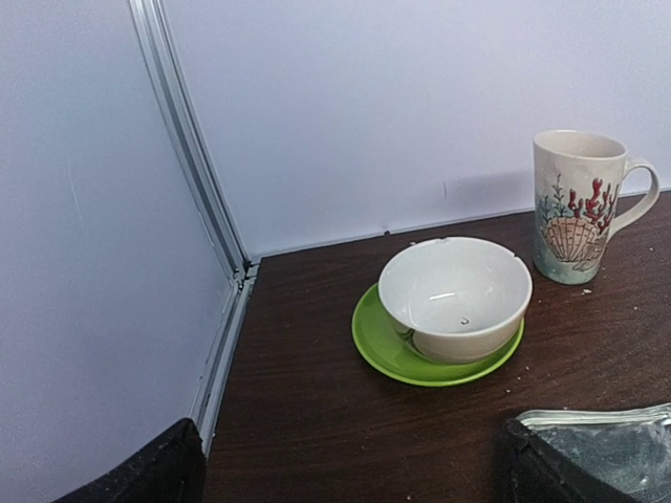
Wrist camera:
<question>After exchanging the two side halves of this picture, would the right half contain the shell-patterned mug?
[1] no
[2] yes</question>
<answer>1</answer>
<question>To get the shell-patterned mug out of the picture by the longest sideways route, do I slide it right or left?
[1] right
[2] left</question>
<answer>2</answer>
